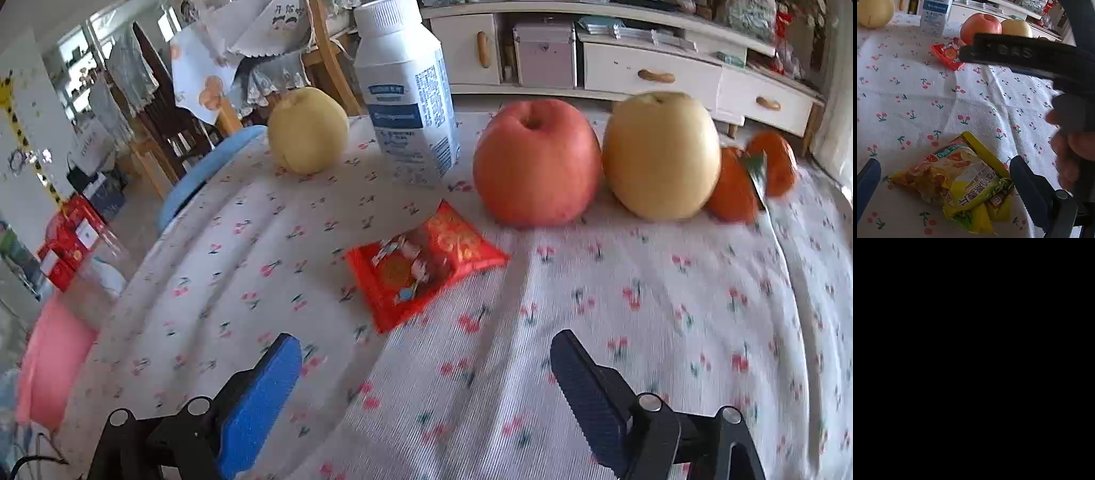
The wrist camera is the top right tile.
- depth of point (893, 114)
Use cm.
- ~15.2 centimetres.
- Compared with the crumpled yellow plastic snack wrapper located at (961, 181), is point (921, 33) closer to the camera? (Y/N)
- N.
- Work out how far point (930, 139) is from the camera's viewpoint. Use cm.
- ~15.1 centimetres.
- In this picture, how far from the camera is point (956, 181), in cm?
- ~10.0 centimetres.
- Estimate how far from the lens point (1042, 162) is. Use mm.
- ~182 millimetres.
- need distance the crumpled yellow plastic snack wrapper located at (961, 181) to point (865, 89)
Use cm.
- ~14.5 centimetres.
